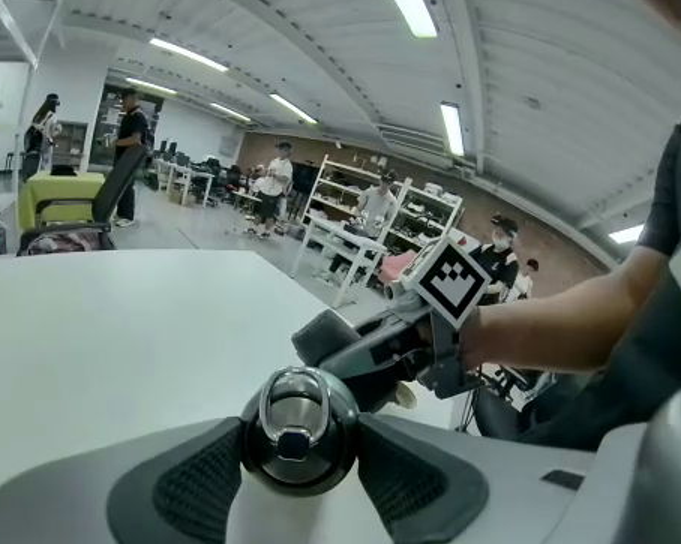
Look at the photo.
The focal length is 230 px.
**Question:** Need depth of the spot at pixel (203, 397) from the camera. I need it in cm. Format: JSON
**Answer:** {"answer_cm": 17.4}

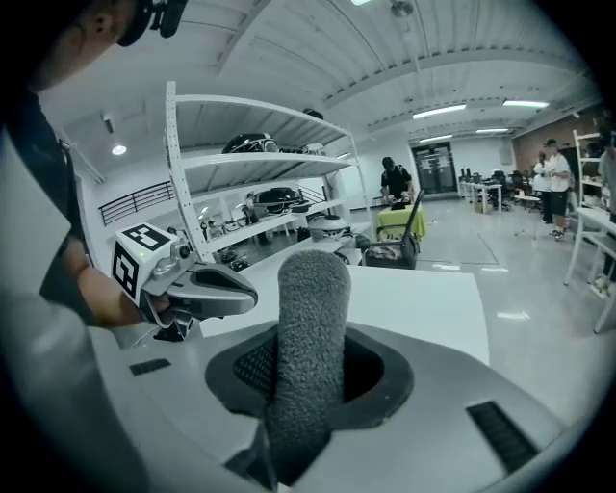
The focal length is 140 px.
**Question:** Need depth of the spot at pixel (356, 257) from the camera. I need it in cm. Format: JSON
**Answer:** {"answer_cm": 173.5}

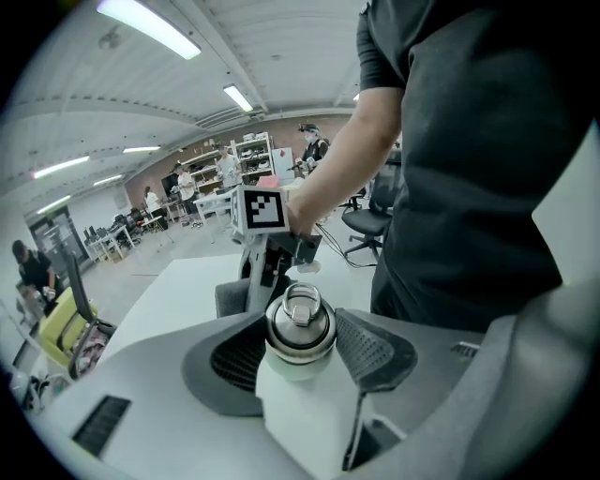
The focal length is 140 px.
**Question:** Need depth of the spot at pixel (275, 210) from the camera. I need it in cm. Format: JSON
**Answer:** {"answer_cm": 18.2}

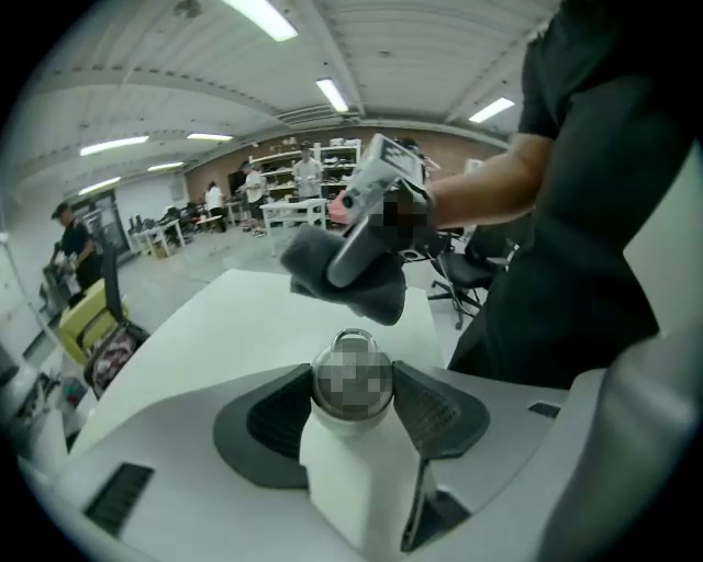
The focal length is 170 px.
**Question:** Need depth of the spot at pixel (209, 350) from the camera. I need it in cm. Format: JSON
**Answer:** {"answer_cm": 24.0}

